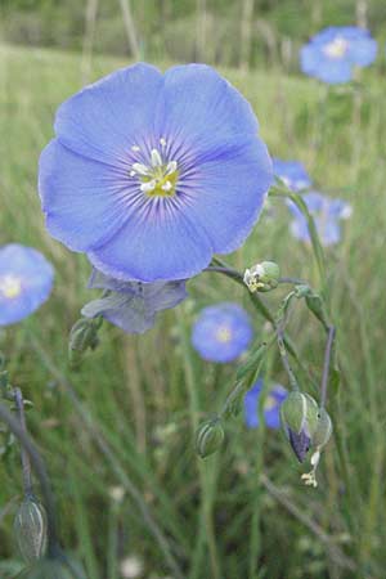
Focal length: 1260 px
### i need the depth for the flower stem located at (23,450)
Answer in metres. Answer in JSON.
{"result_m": 0.174}

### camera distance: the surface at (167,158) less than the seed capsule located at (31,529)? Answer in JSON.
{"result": false}

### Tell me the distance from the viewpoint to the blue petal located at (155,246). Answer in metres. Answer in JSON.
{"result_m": 0.187}

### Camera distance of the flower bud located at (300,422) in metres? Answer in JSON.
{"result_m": 0.180}

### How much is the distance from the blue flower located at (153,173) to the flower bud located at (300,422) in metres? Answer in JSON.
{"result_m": 0.049}

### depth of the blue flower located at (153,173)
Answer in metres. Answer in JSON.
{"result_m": 0.202}

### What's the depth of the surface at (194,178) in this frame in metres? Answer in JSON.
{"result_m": 0.195}

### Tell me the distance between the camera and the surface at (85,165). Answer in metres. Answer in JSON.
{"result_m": 0.193}

